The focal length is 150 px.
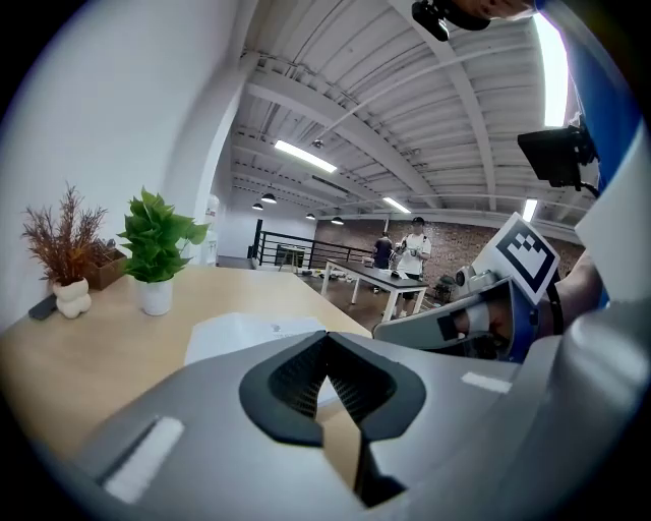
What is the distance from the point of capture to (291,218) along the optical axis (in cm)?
572.5

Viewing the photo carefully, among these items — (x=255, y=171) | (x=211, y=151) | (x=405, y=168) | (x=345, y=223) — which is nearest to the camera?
(x=211, y=151)

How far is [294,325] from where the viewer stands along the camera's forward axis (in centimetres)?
39.5

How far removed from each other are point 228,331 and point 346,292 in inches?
123.99

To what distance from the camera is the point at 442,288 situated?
3544 millimetres

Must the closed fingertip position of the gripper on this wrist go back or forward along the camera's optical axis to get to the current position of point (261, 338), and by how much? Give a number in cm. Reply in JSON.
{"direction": "forward", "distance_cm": 20.1}

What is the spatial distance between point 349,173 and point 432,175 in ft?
6.83

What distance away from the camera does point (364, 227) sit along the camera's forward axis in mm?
5719

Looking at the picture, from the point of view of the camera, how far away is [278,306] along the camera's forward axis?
507 mm

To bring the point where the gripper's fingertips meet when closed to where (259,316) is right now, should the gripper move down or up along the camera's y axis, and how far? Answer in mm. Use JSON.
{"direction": "down", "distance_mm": 128}

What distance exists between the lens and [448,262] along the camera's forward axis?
3.74 metres

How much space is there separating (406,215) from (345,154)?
123.58 inches

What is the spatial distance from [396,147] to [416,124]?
68.2cm

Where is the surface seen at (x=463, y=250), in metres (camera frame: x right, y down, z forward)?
(3.904, -0.127, 3.403)

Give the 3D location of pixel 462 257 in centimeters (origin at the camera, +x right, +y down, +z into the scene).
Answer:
(386.6, 7.3, 340.9)

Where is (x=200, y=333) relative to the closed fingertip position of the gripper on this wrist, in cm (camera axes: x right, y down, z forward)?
(-28.9, 12.6, 16.4)

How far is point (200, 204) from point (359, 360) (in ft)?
5.46

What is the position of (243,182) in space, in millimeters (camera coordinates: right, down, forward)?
(-2912, -2658, 4920)

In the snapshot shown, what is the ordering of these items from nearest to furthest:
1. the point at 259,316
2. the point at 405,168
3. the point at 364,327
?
the point at 259,316
the point at 364,327
the point at 405,168

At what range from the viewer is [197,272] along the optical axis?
61.2 cm

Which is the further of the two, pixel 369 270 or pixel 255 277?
pixel 369 270

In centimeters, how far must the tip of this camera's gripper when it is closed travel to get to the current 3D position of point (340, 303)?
264.0

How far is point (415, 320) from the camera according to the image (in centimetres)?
11.3

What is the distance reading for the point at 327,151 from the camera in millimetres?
2987

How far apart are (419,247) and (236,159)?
525.4 centimetres

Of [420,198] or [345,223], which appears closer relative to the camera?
[420,198]

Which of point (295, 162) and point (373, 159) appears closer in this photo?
point (373, 159)
